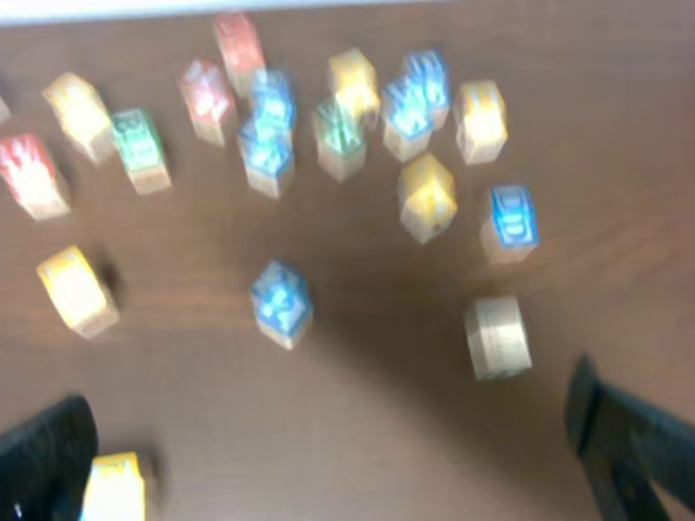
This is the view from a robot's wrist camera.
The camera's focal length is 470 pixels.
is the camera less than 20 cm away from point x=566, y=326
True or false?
False
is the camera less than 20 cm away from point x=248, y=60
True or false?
False
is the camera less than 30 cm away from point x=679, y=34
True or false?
False
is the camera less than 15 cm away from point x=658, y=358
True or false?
False
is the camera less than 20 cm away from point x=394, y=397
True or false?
False
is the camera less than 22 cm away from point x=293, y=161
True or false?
False
